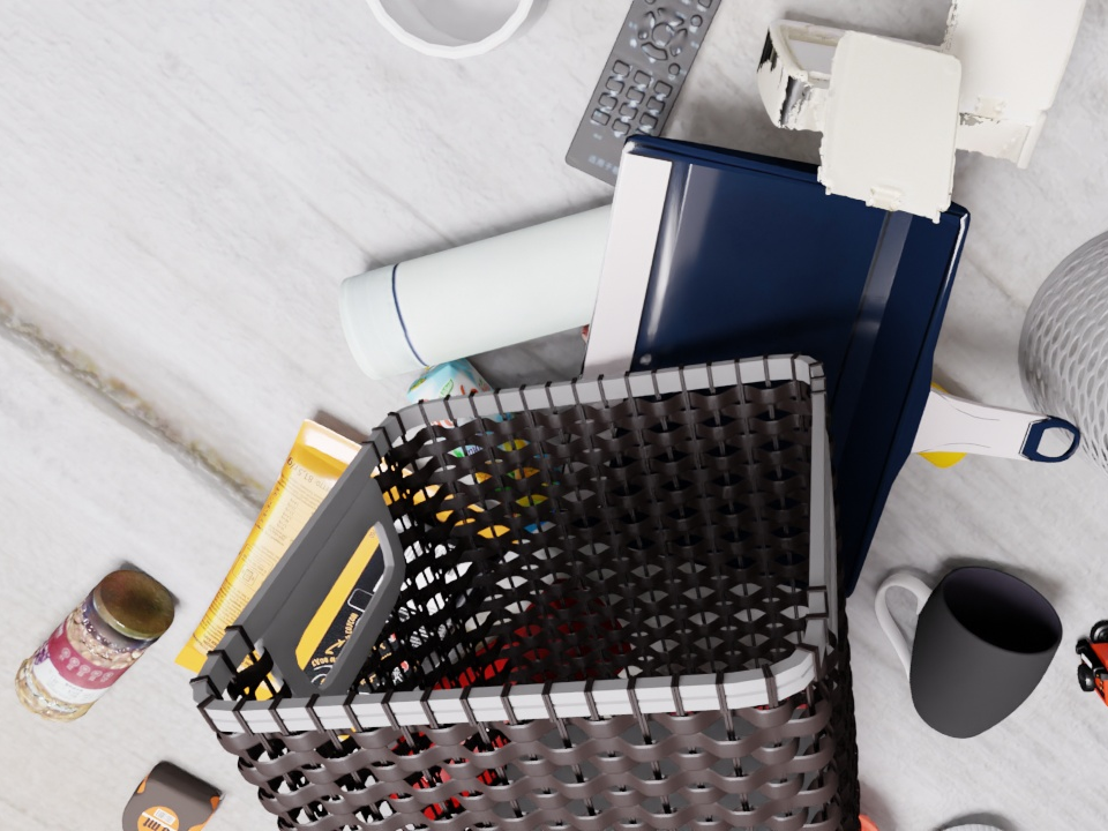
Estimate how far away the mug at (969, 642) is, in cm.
72.6
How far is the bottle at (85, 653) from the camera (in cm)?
73.7
